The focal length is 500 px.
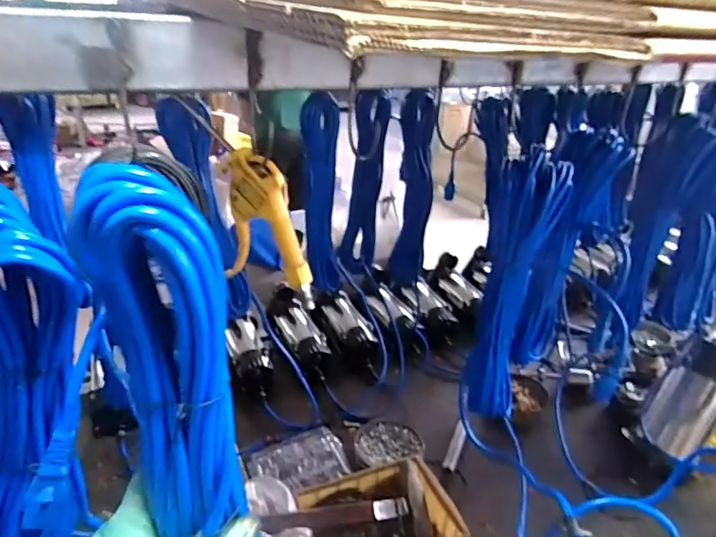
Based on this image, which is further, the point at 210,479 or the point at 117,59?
the point at 117,59

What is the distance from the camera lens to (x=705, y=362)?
915 mm

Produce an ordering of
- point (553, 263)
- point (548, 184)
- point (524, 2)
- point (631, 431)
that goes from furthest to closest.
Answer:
point (631, 431) > point (553, 263) > point (548, 184) > point (524, 2)

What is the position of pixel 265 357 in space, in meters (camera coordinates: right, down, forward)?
(-0.207, 0.200, 1.110)

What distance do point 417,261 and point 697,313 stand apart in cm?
49.7

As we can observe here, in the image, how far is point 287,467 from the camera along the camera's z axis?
92.0cm

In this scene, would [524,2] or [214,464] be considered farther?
[214,464]

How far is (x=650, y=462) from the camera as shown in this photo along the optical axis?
100.3 cm

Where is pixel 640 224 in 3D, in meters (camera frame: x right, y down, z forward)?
(0.428, -0.066, 0.749)

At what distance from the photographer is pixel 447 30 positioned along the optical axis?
0.670ft

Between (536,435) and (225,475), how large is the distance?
96.0 cm

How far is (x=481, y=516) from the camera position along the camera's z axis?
2.890ft

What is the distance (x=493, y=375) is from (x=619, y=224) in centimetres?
33.3

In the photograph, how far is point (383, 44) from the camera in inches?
7.42

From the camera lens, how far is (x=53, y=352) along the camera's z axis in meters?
0.37

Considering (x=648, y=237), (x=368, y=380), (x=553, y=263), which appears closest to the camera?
(x=553, y=263)

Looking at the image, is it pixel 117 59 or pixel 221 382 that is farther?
pixel 117 59

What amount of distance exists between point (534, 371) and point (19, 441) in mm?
1070

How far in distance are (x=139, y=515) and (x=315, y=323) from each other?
0.99 m

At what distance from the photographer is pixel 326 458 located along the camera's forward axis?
0.95 meters

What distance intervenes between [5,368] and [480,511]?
0.79 meters

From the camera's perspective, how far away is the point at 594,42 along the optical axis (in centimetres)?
24.2

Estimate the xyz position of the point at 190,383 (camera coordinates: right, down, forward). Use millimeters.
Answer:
(-90, 62, 266)
